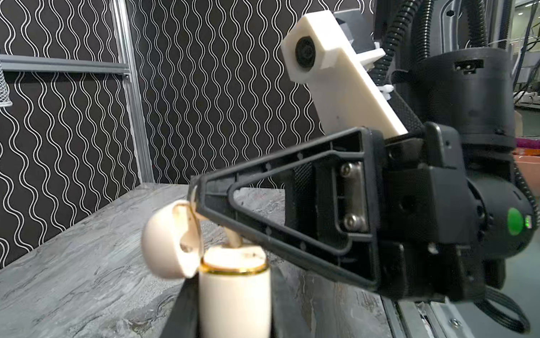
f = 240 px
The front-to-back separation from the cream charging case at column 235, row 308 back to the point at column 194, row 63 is 68cm.
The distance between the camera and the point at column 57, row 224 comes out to 58cm.
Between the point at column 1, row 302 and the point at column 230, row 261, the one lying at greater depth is the point at column 1, row 302.
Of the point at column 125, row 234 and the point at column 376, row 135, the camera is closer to the point at column 376, row 135.
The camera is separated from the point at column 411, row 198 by 11cm.
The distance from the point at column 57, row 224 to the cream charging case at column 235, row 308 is 77cm.
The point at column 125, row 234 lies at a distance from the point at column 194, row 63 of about 52cm.
